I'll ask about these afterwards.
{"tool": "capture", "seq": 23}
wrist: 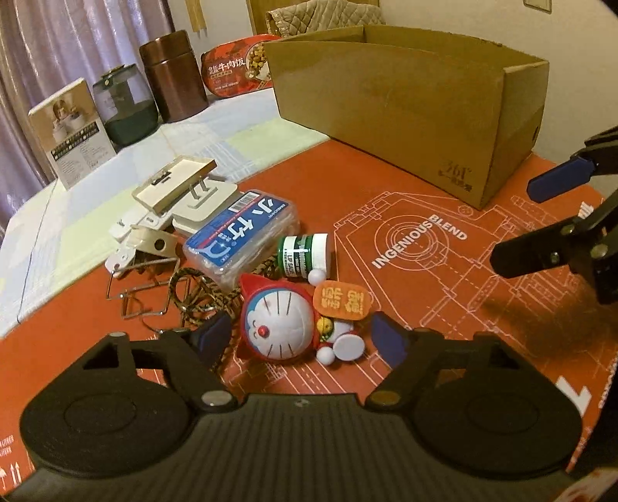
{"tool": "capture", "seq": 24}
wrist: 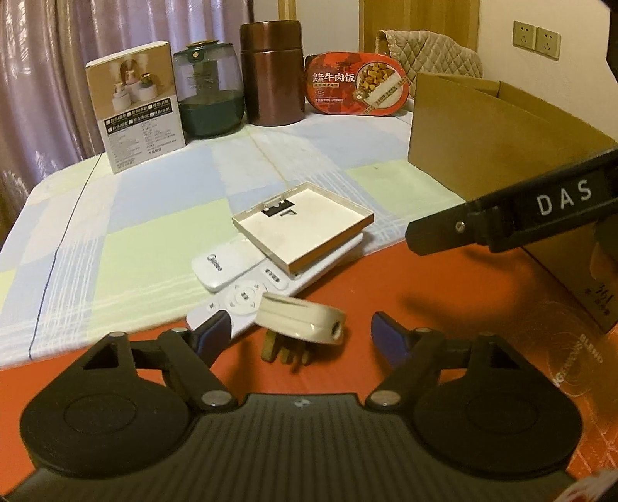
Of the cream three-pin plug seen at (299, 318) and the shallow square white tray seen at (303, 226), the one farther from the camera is the shallow square white tray.
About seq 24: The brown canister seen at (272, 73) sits 42.1 cm from the camera.
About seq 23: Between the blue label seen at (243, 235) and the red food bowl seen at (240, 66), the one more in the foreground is the blue label.
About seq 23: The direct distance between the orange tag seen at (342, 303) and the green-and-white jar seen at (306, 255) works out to 5.0 cm.
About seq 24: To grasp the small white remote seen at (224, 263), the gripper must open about 5.1 cm.
